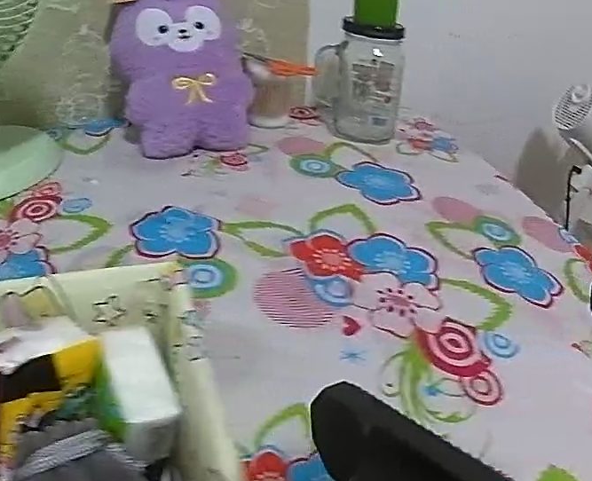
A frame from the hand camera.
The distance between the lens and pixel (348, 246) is 44.7 cm.
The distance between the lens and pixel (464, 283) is 42.3 cm.
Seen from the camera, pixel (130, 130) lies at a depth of 62.8 cm.
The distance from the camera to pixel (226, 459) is 15.3 cm.
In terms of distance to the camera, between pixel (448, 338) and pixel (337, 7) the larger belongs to pixel (337, 7).
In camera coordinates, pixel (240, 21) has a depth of 66.4 cm.
